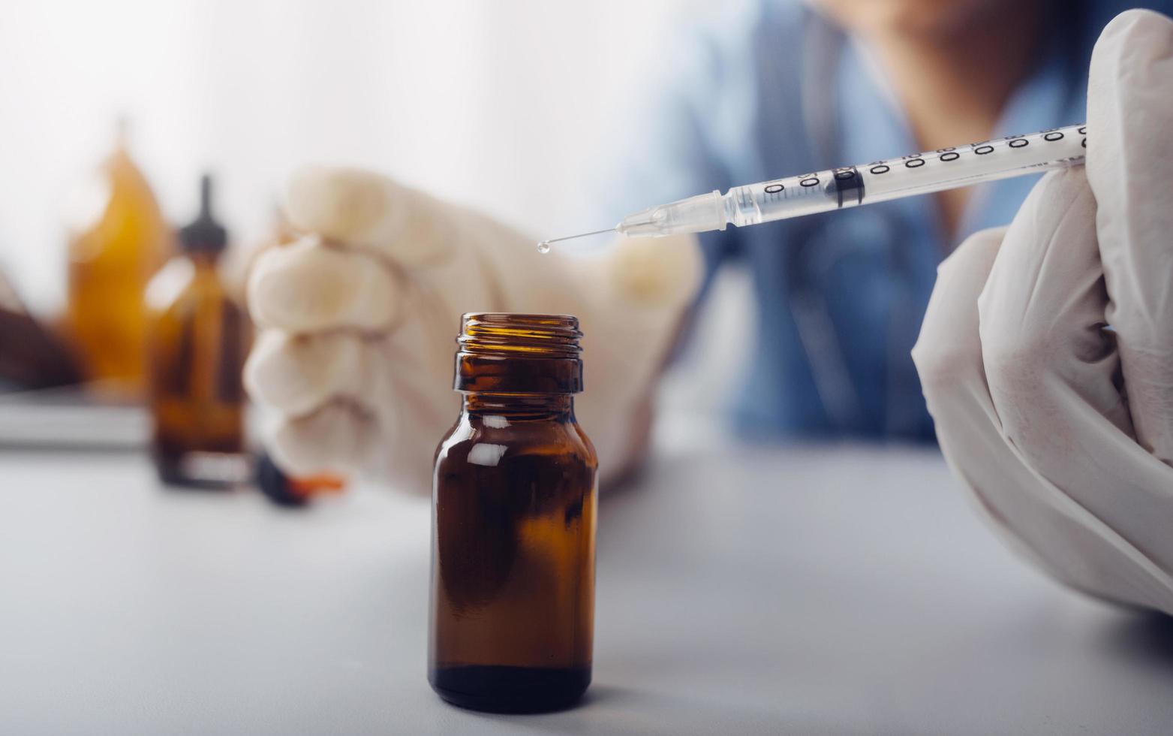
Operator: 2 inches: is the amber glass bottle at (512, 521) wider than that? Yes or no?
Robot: No
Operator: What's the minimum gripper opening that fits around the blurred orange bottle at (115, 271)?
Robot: 1.6 inches
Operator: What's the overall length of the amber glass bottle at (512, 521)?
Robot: 2.9 inches
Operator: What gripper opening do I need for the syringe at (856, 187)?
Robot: 0.3 inches
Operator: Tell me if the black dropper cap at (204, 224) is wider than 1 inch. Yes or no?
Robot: No
